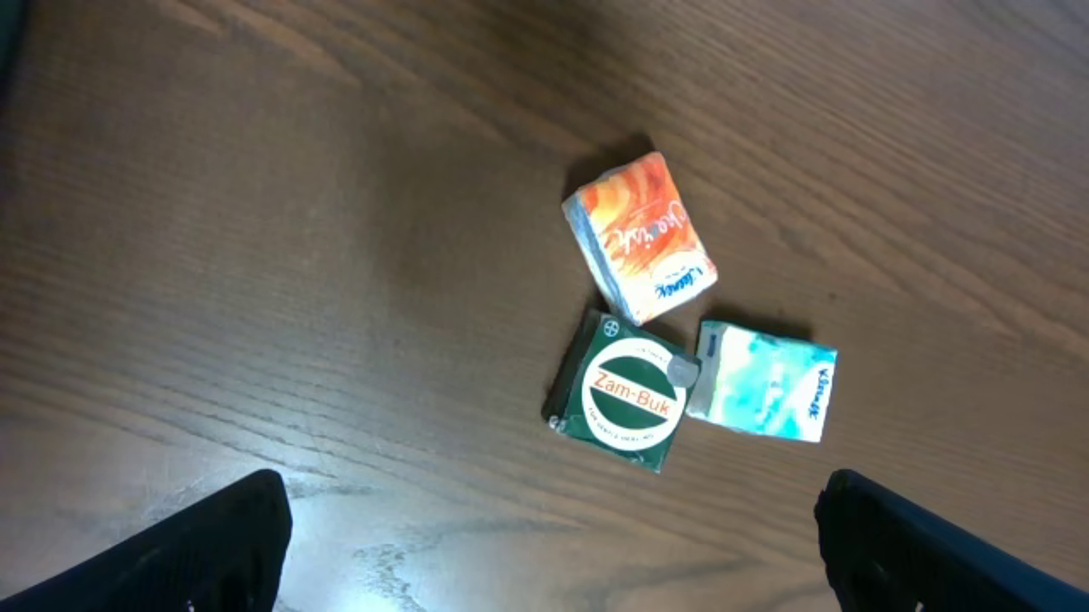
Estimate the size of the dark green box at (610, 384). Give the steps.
True span ≈ 6.6 cm
Endpoints: (564, 365), (683, 414)
Span in the image = √((683 - 564)² + (414 - 365)²) = 129 px
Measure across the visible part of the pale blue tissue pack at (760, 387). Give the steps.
True span ≈ 5.2 cm
Endpoints: (751, 432), (771, 335)
Span in the image = √((771 - 751)² + (432 - 335)²) = 99 px
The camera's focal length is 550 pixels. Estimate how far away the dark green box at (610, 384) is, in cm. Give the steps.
Distance = focal length · true span / span in the image = 550 · 6.6 / 129 = 28.1 cm
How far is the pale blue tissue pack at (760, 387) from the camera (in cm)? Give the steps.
Distance = focal length · true span / span in the image = 550 · 5.2 / 99 = 28.9 cm
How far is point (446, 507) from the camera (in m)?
0.27
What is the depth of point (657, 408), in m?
0.28
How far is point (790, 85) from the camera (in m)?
0.33
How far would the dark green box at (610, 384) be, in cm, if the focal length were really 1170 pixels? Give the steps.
Distance = focal length · true span / span in the image = 1170 · 6.6 / 129 = 59.9 cm
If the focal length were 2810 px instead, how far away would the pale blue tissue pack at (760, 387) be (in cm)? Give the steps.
Distance = focal length · true span / span in the image = 2810 · 5.2 / 99 = 147.6 cm
